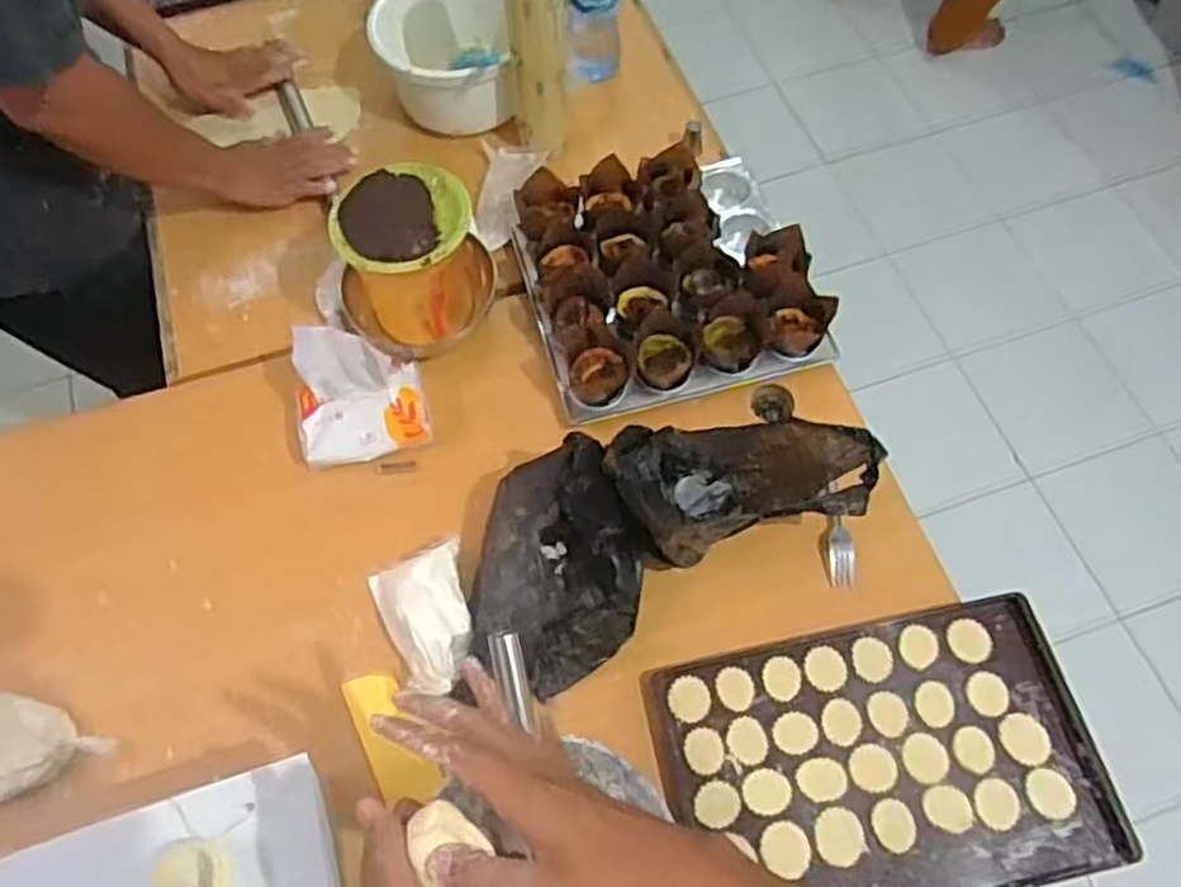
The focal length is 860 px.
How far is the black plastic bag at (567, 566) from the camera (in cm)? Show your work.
Edge pixels: (596, 439), (536, 697)
Actual size ≈ 24.8 cm
Size in pixels = sqrt((596 - 536)^2 + (697 - 439)^2) = 265 px
Distance from the camera = focal length * actual size / size in pixels = 860 * 24.8 / 265 = 80.5 cm
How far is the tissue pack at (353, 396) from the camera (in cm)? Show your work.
Edge pixels: (297, 400), (425, 400)
Actual size ≈ 13.2 cm
Size in pixels = 425 - 297 = 128 px
Distance from the camera = focal length * actual size / size in pixels = 860 * 13.2 / 128 = 88.7 cm
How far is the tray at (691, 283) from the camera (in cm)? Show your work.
Edge pixels: (530, 306), (805, 242)
Actual size ≈ 32.2 cm
Size in pixels = sqrt((805 - 530)^2 + (306 - 242)^2) = 282 px
Distance from the camera = focal length * actual size / size in pixels = 860 * 32.2 / 282 = 98.2 cm
